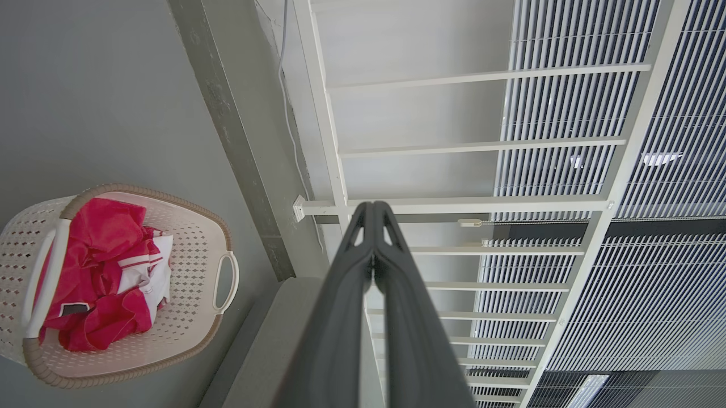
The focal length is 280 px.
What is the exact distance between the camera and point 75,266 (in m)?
0.321

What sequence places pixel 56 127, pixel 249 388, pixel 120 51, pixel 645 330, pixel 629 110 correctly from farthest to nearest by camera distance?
1. pixel 645 330
2. pixel 629 110
3. pixel 249 388
4. pixel 120 51
5. pixel 56 127

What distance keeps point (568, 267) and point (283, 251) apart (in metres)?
1.060

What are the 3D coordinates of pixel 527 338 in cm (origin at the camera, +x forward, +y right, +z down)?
(125.2, 76.2, 66.8)

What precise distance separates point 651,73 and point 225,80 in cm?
100.6

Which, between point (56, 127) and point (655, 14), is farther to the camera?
point (655, 14)

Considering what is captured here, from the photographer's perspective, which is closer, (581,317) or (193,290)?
(193,290)

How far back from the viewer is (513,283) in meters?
1.102

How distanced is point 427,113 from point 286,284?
0.734 metres

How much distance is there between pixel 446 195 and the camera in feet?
3.820

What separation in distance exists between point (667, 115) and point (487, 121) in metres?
0.502

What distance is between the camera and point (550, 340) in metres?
1.167

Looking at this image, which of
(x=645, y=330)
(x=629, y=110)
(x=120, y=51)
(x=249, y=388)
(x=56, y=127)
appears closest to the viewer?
(x=56, y=127)

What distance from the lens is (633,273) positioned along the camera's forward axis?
1.047m

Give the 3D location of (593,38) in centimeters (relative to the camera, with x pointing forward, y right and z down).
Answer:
(64.7, 56.3, -38.2)

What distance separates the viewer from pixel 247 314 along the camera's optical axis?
0.778 meters

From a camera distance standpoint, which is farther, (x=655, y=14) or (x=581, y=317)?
(x=581, y=317)

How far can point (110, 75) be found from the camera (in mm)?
433

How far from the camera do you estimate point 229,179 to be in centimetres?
72.8

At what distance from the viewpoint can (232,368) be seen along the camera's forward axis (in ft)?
1.952

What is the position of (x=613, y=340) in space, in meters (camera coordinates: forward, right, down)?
(1.265, 1.207, 0.706)

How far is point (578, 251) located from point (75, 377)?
1.267 m

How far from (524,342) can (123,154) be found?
1.564 meters
